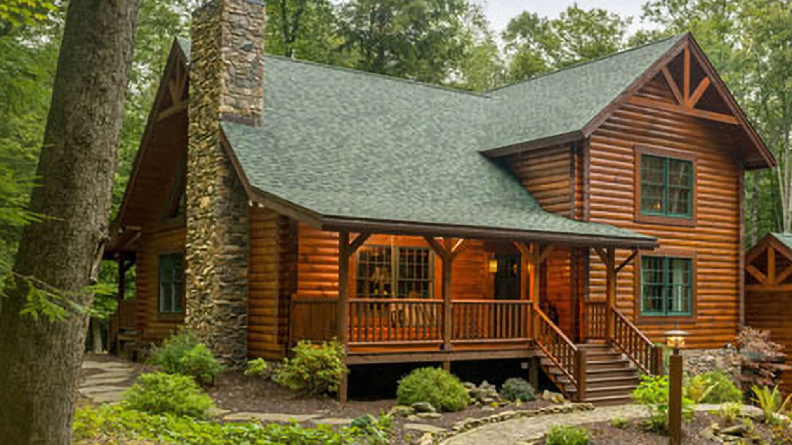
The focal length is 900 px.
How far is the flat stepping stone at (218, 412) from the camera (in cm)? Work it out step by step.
Edges: (208, 411), (232, 411)
Physical size: about 33.8 cm
Size in pixels = 232 - 208 = 24 px
Depth = focal length * physical size / size in pixels = 900 * 33.8 / 24 = 1267.5 cm
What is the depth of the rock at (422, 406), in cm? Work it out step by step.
Edges: (411, 406), (435, 407)
Physical size: about 35.8 cm
Size in pixels = sqrt((435 - 411)^2 + (407 - 406)^2) = 24 px
Depth = focal length * physical size / size in pixels = 900 * 35.8 / 24 = 1342.5 cm
